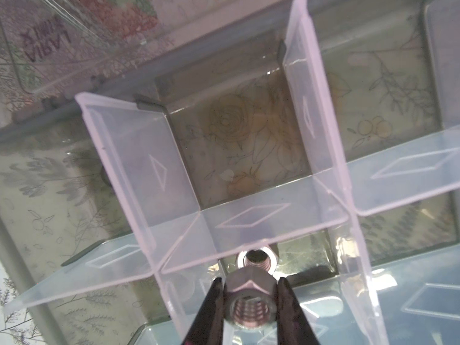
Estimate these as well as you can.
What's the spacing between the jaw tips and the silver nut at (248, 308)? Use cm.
1.0 centimetres.
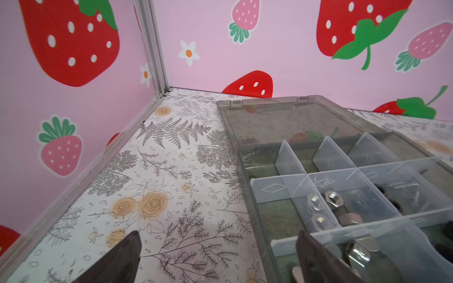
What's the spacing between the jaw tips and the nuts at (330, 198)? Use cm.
20.9 centimetres.
